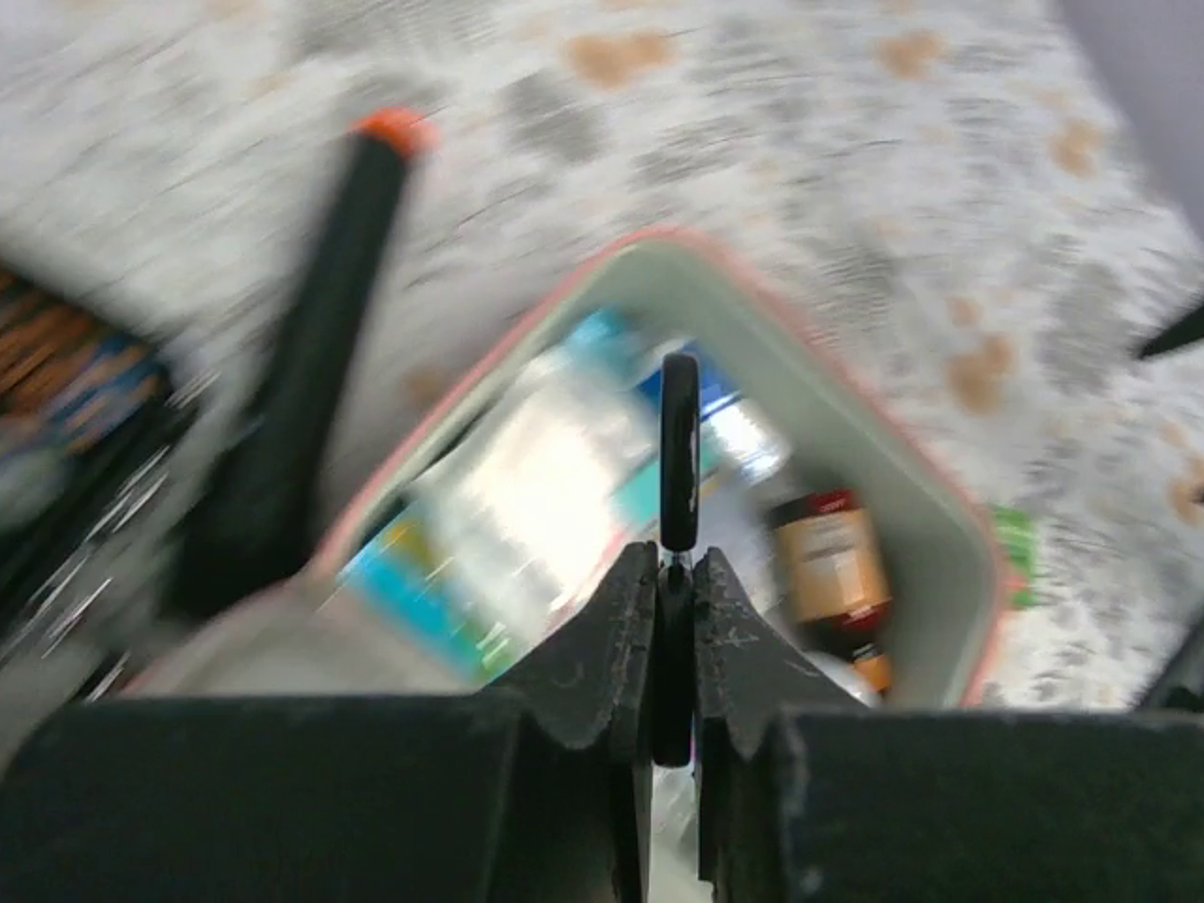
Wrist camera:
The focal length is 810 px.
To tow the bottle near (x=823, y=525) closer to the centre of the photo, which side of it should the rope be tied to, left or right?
left
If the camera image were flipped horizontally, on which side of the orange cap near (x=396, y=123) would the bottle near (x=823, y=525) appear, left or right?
left
